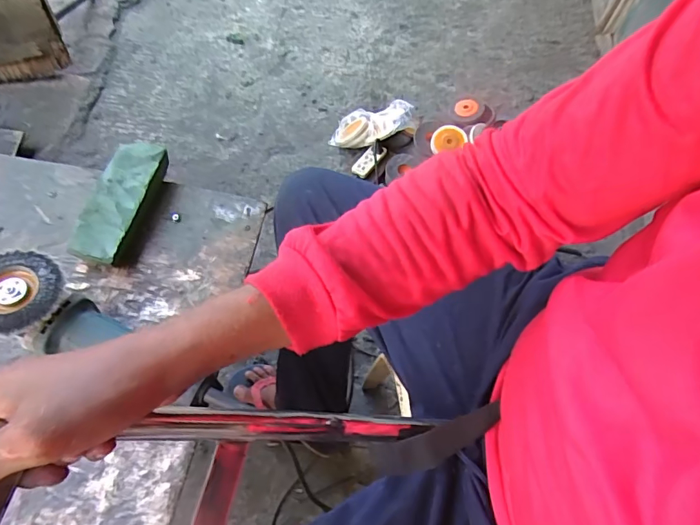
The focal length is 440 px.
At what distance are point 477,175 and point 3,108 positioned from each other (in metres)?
1.356

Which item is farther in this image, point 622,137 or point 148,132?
point 148,132

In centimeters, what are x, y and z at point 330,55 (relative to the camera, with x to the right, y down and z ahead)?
(-5.9, -63.2, 134.5)

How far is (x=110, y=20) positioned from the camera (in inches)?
53.54

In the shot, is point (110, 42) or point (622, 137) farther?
point (110, 42)

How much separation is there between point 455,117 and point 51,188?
100.7 centimetres

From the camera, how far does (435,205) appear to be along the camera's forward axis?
0.293 metres

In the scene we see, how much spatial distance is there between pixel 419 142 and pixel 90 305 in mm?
910

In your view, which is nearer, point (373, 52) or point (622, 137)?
point (622, 137)

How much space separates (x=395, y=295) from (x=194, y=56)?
4.293 feet

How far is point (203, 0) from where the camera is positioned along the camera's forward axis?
1423 mm

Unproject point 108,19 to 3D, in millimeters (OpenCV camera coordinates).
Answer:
(-745, -750, 1360)

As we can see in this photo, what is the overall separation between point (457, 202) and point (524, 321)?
0.189 meters

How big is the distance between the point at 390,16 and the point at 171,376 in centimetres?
146.2

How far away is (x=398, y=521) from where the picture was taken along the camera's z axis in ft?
1.243

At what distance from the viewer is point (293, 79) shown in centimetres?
129.4

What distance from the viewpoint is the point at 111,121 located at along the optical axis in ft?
3.933

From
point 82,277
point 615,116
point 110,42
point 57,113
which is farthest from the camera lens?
point 110,42

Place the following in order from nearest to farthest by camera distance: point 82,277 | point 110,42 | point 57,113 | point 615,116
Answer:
1. point 615,116
2. point 82,277
3. point 57,113
4. point 110,42

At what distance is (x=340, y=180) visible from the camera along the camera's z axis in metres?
0.554

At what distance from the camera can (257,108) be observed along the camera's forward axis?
124.7 centimetres

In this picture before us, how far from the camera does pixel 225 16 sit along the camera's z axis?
1.393 meters

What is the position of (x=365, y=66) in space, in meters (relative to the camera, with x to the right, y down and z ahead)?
(0.047, -0.591, 1.327)
